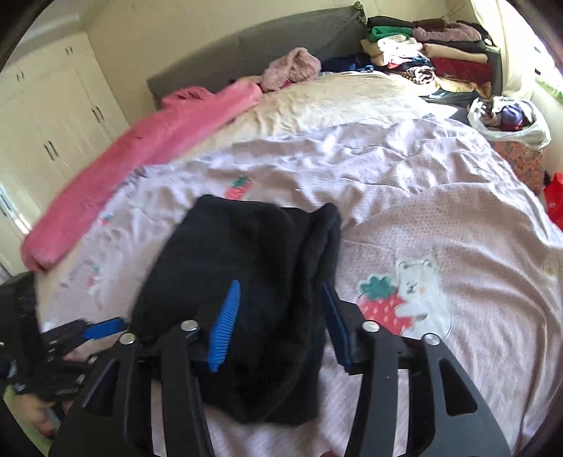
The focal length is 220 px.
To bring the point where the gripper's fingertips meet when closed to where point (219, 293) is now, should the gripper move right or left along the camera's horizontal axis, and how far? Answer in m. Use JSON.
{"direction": "left", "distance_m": 0.051}

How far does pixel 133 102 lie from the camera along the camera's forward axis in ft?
6.20

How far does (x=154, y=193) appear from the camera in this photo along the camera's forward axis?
46.4 centimetres

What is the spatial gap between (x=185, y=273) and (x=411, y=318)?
8.37 inches

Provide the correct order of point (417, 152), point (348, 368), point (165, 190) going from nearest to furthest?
point (348, 368)
point (417, 152)
point (165, 190)

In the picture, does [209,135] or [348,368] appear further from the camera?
[209,135]

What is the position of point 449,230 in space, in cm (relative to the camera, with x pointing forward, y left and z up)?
(18.4, -18.7, 0.0)

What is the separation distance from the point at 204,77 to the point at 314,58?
3.353 ft

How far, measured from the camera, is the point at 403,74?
2.890 ft

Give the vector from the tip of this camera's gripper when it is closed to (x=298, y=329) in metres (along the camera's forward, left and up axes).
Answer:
(0.014, -0.012, -0.035)

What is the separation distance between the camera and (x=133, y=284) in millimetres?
296

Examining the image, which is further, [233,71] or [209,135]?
[233,71]

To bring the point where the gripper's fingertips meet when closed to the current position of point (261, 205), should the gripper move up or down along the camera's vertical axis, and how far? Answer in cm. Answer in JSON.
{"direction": "up", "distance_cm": 6.5}

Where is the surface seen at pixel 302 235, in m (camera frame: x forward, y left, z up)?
(0.192, -0.020, -0.004)

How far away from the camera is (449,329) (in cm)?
12.7

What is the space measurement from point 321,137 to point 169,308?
0.40 meters

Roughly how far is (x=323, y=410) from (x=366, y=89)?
99.2 centimetres

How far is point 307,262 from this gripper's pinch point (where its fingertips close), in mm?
53

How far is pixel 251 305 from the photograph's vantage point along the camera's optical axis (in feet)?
0.51

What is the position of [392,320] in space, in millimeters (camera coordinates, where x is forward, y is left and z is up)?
(157, -97, -78)

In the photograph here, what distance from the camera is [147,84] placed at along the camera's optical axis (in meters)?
1.72

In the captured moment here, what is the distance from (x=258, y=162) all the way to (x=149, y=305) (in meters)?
0.33

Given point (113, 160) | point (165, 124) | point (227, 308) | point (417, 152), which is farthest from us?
point (113, 160)

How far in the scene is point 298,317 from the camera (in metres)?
0.15

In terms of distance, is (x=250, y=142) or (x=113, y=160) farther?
(x=113, y=160)

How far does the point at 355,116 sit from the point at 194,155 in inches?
21.60

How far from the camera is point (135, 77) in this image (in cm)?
162.6
